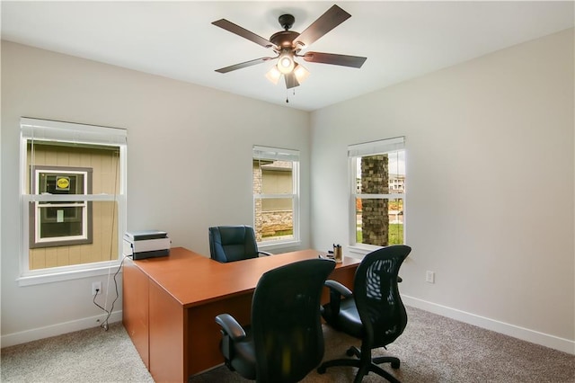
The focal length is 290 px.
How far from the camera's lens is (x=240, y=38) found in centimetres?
246

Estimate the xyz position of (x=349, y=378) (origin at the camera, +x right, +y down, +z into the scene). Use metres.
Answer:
(0.44, 1.33, 2.05)

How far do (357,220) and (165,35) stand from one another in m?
3.15

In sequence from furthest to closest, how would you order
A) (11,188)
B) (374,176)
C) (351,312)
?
(374,176) > (11,188) > (351,312)

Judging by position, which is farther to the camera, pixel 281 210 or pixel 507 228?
pixel 281 210

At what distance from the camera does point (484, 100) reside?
2822 mm

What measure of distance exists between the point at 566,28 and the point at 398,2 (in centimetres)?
154

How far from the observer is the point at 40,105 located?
104 inches

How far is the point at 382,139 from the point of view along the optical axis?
3682 millimetres

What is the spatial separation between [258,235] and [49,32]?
306cm

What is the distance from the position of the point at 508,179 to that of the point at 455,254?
0.90 metres

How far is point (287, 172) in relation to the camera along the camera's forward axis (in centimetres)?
456

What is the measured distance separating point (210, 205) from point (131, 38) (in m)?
1.92

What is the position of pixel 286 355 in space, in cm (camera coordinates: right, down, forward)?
(-1, 83, 146)

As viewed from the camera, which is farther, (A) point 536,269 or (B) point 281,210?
(B) point 281,210

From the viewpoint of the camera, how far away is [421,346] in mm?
2482

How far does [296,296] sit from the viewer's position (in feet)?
4.90

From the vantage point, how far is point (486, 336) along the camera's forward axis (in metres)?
2.64

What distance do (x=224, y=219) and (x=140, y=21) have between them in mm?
2286

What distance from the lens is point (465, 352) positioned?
2.38 meters

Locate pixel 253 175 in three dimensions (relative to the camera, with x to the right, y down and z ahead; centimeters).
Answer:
(-48, -22, 409)

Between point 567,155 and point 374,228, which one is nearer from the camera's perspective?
point 567,155

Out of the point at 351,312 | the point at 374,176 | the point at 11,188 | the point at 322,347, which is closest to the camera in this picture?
the point at 322,347
